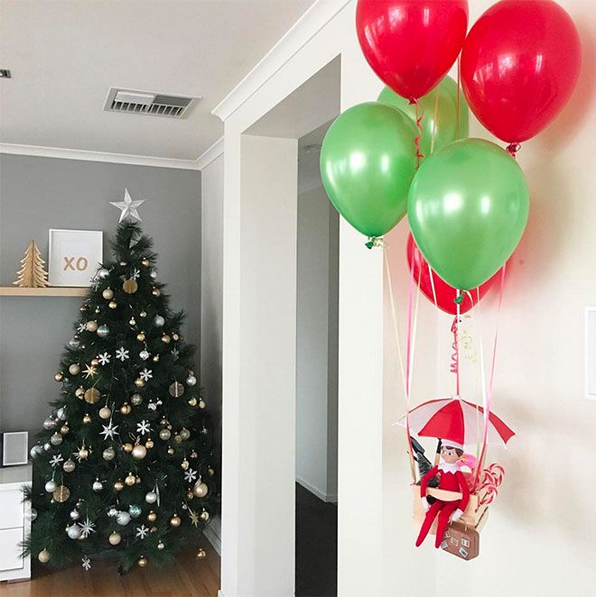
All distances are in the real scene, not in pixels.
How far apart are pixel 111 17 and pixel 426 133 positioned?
1394 millimetres

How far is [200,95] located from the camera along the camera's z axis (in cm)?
312

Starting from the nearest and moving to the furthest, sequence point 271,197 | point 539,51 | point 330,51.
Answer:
point 539,51
point 330,51
point 271,197

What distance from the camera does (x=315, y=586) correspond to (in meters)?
3.64

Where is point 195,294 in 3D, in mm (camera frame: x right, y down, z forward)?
(-705, -28, 4621)

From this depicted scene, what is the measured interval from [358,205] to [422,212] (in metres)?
0.17

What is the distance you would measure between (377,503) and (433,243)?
0.96 m

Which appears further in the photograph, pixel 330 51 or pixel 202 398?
pixel 202 398

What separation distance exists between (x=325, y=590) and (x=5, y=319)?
8.23 feet

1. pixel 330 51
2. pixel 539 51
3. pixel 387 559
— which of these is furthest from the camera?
pixel 330 51

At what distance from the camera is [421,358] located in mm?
1841

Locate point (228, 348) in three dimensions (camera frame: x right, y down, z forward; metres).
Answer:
(-0.34, 0.25, 3.29)

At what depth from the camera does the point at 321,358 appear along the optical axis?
17.4 feet

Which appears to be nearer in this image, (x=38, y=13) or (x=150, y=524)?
(x=38, y=13)

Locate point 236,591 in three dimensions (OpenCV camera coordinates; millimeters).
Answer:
(-293, 1390, 3189)

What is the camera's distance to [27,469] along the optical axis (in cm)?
390

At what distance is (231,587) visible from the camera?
10.7 feet

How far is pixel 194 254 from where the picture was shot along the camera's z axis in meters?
4.62

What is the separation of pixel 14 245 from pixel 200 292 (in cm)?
121

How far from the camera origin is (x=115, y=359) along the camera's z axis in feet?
12.1

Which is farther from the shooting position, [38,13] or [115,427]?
[115,427]

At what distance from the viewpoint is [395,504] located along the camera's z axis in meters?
1.83

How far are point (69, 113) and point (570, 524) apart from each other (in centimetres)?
303
